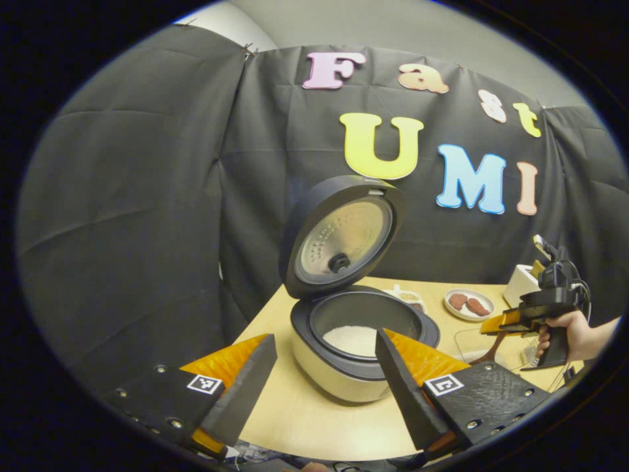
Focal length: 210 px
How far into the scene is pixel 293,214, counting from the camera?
Around 316 millimetres
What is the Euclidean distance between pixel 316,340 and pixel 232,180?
Around 860 millimetres
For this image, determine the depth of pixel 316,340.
Around 322 millimetres
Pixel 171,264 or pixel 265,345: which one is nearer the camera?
Pixel 265,345
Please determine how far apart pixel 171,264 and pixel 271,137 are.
Around 751 millimetres
